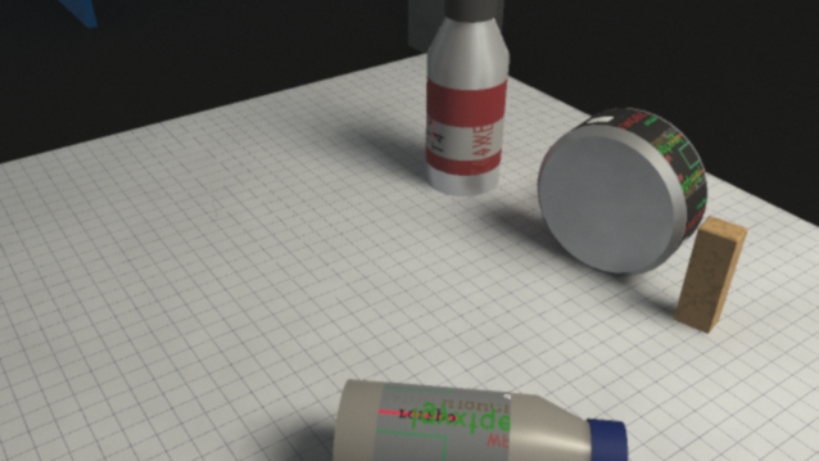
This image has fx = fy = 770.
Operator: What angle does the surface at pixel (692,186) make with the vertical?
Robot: 27 deg.
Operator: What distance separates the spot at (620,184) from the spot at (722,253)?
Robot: 0.06 metres.
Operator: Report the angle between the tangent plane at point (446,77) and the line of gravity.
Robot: 0 deg.
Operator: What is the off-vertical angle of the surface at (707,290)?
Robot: 0 deg.
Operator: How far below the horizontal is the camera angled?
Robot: 33 deg.
